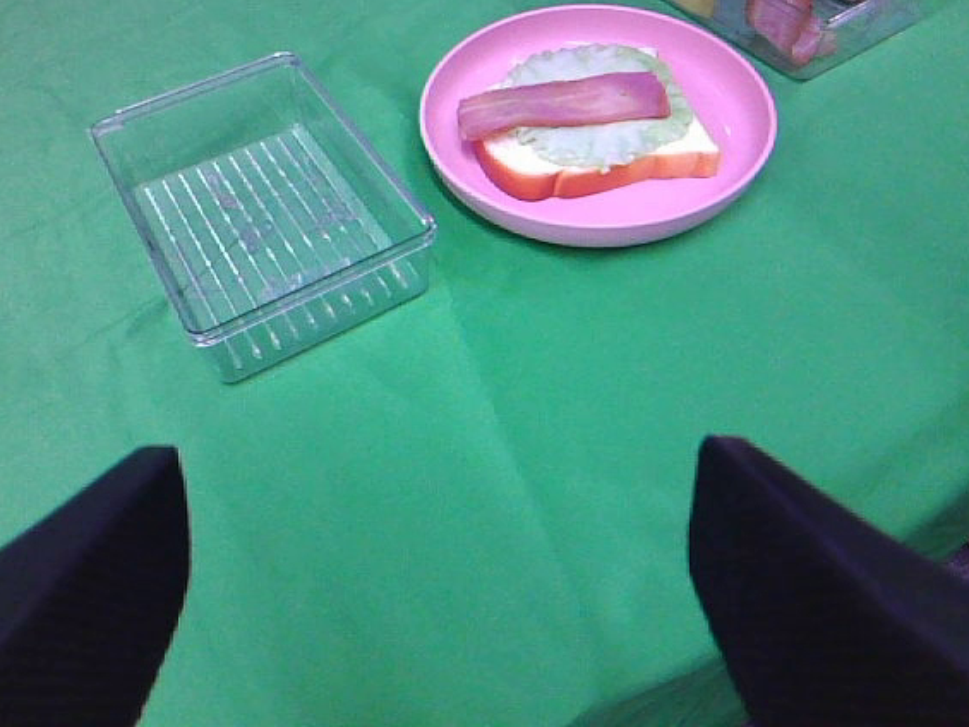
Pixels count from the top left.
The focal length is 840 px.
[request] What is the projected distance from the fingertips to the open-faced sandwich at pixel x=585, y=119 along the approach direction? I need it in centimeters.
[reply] 40.3 cm from the fingertips.
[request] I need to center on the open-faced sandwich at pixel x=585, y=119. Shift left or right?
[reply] Hmm, right.
